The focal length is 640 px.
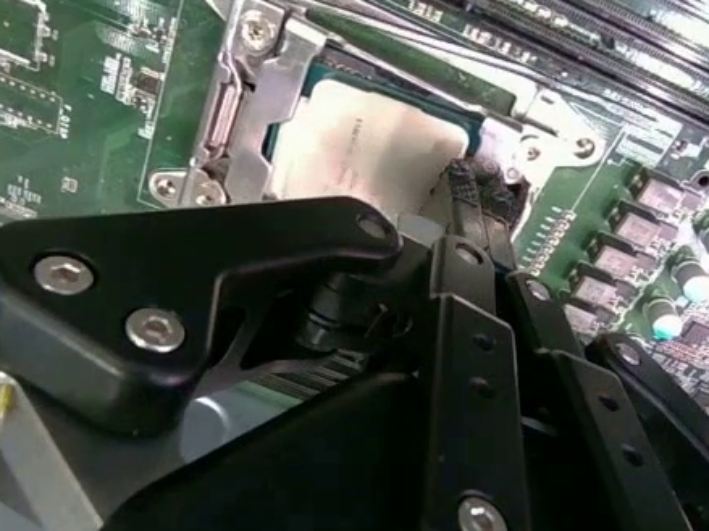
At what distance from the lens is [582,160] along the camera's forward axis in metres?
0.153

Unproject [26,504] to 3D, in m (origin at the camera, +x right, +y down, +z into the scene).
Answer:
(-0.038, 0.028, 0.079)

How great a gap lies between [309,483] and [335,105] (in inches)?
3.92

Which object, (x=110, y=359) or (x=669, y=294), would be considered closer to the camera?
(x=110, y=359)

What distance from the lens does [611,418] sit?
0.280 feet

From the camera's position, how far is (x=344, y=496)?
0.223ft

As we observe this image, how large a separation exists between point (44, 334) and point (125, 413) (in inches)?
0.46

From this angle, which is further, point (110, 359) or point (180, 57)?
point (180, 57)

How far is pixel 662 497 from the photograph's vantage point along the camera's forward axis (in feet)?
0.243

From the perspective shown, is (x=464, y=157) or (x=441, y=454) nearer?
(x=441, y=454)

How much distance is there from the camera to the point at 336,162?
0.156 metres

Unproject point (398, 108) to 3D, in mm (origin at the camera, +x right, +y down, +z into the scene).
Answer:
(10, -36, 145)

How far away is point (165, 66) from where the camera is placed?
15.9 cm

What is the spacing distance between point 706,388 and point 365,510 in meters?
0.160

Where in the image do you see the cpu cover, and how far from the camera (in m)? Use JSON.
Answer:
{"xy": [231, 112], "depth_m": 0.157}

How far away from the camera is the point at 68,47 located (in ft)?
0.526

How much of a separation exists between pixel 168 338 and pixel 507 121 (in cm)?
9.9

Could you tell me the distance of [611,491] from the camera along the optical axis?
7.3cm
